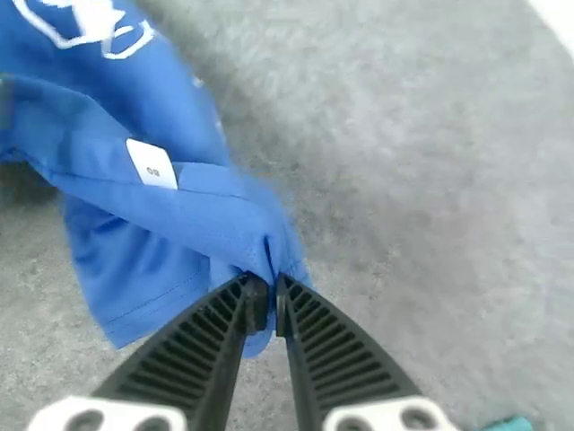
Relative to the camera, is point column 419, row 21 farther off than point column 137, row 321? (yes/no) Yes
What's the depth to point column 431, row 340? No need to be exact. 34 centimetres
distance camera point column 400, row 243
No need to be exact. 32 centimetres
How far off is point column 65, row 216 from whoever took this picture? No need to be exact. 24 centimetres
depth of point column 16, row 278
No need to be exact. 25 centimetres
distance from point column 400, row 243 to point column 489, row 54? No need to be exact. 17 centimetres
